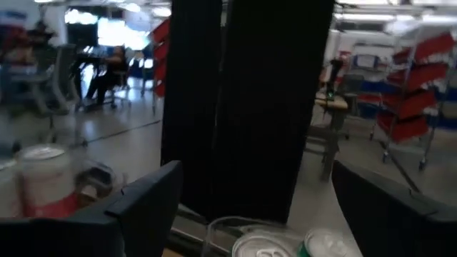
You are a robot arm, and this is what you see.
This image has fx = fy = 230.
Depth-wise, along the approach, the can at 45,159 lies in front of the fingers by 18.4 centimeters.
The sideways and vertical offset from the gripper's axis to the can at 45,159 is 26.5 centimeters to the left and 9.3 centimeters down.
